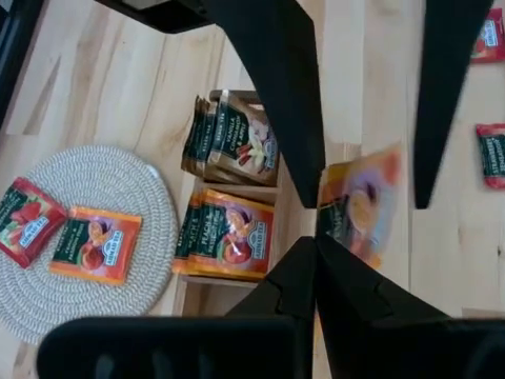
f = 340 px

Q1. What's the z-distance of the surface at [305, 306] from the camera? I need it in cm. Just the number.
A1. 6.2

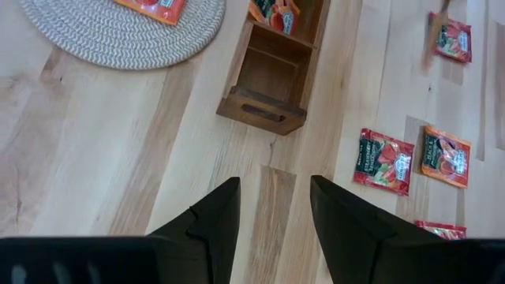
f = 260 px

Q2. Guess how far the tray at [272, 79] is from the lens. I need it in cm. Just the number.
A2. 28.2

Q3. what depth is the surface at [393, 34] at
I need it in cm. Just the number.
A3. 34.7

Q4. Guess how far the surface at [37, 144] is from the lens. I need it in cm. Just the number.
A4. 22.0

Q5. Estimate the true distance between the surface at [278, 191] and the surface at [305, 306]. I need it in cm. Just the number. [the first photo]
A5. 21.8

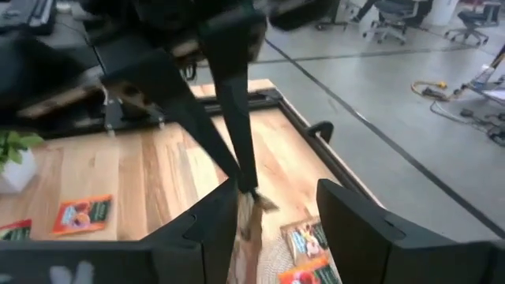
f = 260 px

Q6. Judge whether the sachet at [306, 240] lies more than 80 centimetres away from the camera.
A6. no

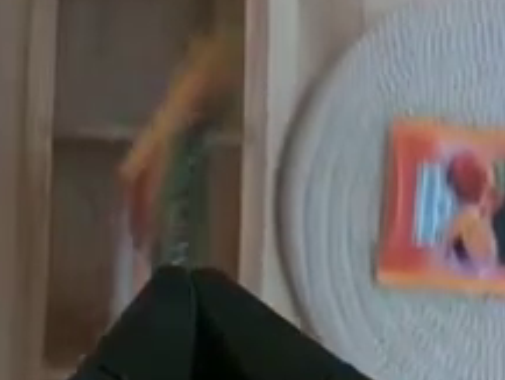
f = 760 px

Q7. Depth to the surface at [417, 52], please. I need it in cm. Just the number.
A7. 32.1

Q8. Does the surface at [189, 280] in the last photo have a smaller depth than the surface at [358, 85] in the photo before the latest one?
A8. yes

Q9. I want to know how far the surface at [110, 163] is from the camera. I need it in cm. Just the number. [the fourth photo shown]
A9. 27.7

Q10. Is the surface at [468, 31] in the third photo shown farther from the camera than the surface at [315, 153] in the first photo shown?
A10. yes

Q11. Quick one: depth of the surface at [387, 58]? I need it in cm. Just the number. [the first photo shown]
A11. 34.8

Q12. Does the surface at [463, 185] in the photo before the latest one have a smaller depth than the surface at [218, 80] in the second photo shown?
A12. no

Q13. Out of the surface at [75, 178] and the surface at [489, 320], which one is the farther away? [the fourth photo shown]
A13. surface at [489, 320]

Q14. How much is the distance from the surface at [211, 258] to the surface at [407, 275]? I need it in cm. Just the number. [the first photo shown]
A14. 16.8

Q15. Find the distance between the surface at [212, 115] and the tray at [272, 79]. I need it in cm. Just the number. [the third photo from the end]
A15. 7.8

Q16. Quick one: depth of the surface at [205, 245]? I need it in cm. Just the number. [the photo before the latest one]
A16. 6.1

